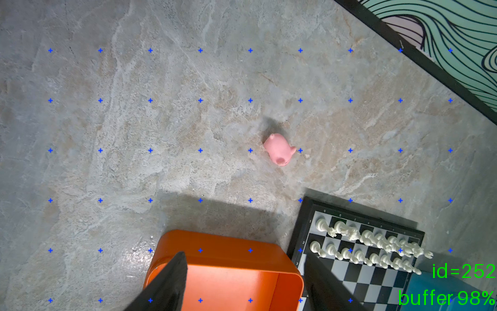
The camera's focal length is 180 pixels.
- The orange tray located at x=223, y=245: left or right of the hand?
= left
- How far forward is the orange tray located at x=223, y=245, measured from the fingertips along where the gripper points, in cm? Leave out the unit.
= 9.4
